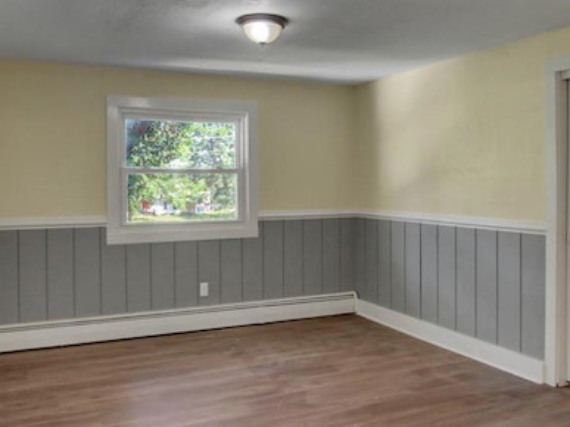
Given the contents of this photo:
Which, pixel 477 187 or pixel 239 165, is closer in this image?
pixel 477 187

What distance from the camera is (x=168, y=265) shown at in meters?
4.70

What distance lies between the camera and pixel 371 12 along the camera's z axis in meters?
3.00

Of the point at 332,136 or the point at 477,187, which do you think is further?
the point at 332,136

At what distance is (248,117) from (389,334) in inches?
89.3

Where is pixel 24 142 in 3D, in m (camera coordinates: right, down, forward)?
(-2.03, -0.56, 4.24)

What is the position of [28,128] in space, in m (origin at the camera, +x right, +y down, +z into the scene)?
(-2.00, -0.66, 4.25)

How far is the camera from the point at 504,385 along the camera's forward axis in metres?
3.48

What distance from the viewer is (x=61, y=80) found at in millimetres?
4316

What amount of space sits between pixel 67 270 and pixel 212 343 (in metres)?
1.31

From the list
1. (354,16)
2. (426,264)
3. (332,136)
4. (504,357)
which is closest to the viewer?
(354,16)

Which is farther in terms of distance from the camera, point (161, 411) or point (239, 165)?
point (239, 165)

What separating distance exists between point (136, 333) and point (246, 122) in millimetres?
2062

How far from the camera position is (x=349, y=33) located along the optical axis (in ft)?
11.2

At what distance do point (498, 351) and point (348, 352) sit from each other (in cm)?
105

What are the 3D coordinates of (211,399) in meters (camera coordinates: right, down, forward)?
(-0.43, 1.10, 3.27)

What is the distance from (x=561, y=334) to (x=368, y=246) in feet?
6.70

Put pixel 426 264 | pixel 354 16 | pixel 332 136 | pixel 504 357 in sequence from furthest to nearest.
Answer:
pixel 332 136 > pixel 426 264 > pixel 504 357 > pixel 354 16

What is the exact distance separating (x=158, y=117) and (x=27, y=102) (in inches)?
40.2

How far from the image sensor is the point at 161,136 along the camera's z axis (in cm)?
470

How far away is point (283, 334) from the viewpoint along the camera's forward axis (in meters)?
4.66

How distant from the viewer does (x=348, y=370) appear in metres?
3.76

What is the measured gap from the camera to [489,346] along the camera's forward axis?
3.89 m
